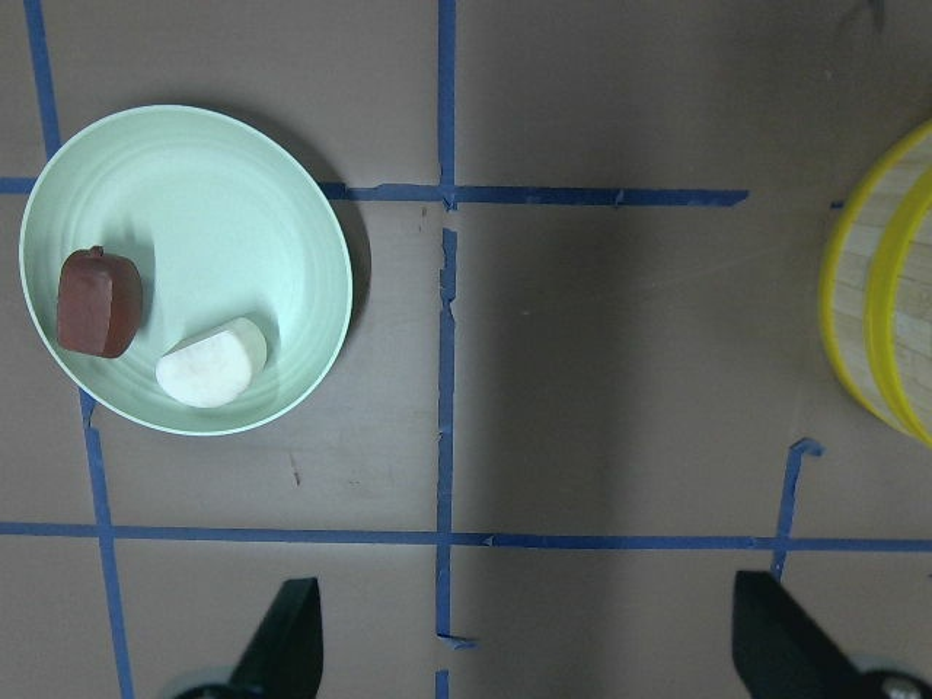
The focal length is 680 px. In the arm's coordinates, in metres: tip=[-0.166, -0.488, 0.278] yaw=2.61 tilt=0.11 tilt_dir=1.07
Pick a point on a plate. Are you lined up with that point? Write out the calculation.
Plate: pixel (220, 175)
Spot straight below the gripper: (490, 344)
Error right in the image ≈ -0.162 m
Error up in the image ≈ 0.110 m
Image right, in the arm's axes = (cos(yaw), sin(yaw)) = (cos(2.61), sin(2.61)) = (-0.862, 0.507)
Image up, in the arm's axes = (-sin(yaw), cos(yaw)) = (-0.507, -0.862)
Move = error right × image right + error up × image up = -0.162 × (-0.862, 0.507) + 0.110 × (-0.507, -0.862) = (0.084, -0.177) m
Goal = tip + move = (-0.166, -0.488) + (0.084, -0.177) = (-0.082, -0.665) m
Length of the move = √(0.084² + (-0.177)²) = 0.196 m
Lined up (within 0.02 m)? 0.196 ≥ 0.02, so no
